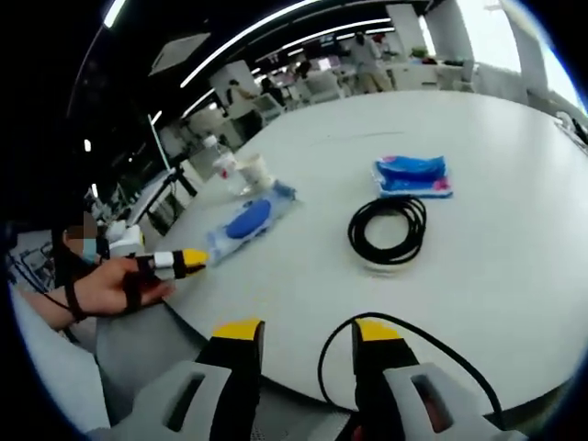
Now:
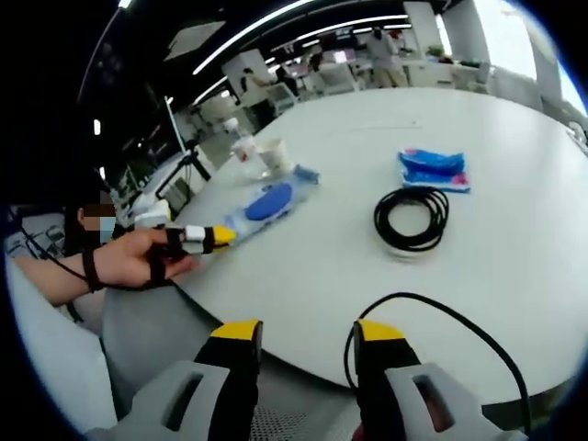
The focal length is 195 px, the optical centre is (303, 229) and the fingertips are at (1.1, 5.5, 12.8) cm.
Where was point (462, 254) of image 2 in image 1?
[443, 264]
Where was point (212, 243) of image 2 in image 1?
[184, 267]
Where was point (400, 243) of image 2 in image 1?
[376, 257]
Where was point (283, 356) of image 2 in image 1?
[264, 372]
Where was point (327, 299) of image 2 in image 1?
[303, 317]
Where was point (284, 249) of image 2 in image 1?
[262, 267]
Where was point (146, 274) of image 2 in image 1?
[123, 302]
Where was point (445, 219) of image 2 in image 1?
[423, 227]
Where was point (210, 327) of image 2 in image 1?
[197, 344]
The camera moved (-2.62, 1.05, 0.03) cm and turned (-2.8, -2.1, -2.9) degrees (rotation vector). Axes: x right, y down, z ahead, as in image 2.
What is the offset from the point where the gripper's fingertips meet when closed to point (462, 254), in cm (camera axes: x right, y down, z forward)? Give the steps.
Same point in image 1: (443, 264)
Lens distortion: too large to triangulate
Depth ~ 18.0 cm
Right of the camera ~ 19.8 cm
Down from the camera ~ 3.2 cm
Offset = (right, down, depth) - fingertips = (19.8, 3.2, 18.0) - (1.1, 5.5, 12.8) = (18.7, -2.3, 5.2) cm
Between the fingers? no
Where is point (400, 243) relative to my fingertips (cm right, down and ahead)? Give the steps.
Same point in image 1: (376, 257)
Lens distortion: too large to triangulate
Depth ~ 22.2 cm
Right of the camera ~ 12.1 cm
Down from the camera ~ 1.8 cm
Offset = (right, down, depth) - fingertips = (12.1, 1.8, 22.2) - (1.1, 5.5, 12.8) = (11.0, -3.7, 9.4) cm
Between the fingers? no
